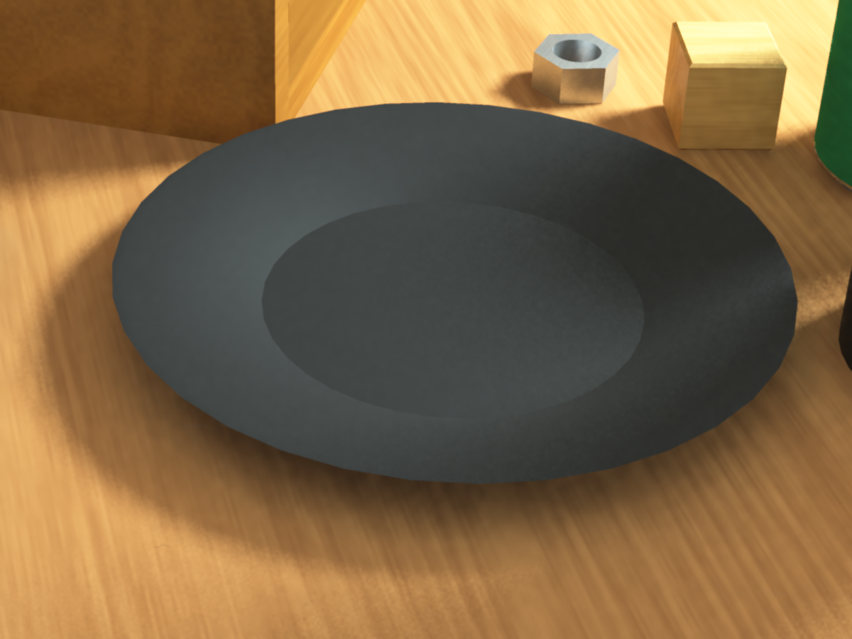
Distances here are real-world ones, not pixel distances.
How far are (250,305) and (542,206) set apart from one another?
0.10 m

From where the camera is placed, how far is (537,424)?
500mm

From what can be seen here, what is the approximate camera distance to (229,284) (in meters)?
0.55

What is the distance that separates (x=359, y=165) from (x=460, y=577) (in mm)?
176

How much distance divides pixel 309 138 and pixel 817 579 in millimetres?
222

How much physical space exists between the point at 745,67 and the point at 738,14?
4.24 inches

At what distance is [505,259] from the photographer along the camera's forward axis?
1.873 feet

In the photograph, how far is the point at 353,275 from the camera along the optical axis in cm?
56.1

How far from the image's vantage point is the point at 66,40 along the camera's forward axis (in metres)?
0.62

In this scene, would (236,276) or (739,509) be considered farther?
(236,276)

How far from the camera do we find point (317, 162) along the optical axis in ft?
1.96

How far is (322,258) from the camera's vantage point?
22.34 inches

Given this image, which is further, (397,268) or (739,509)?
(397,268)

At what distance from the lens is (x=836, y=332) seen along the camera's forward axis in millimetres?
554

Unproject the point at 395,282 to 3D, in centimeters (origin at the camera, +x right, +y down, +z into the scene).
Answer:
(-0.9, -1.1, 55.9)

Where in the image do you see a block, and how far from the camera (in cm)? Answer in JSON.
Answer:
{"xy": [723, 85], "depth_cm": 62.3}

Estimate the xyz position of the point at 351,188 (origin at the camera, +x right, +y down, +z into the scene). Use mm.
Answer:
(-23, -40, 594)

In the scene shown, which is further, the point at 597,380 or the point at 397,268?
the point at 397,268
